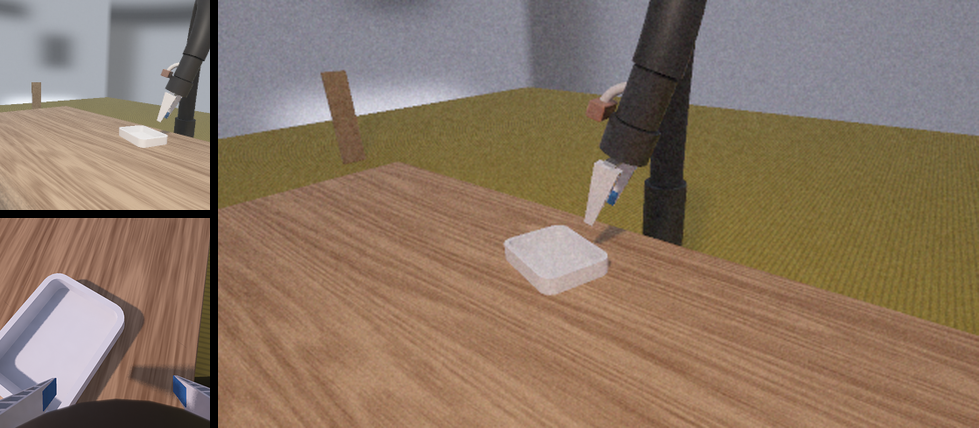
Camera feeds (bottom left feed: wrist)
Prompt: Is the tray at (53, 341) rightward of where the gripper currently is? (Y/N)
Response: N

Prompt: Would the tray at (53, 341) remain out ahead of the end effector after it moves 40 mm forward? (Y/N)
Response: Y

